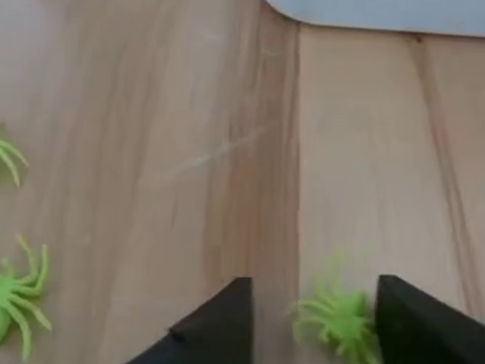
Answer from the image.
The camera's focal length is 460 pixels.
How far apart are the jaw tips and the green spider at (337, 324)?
0.9 centimetres.
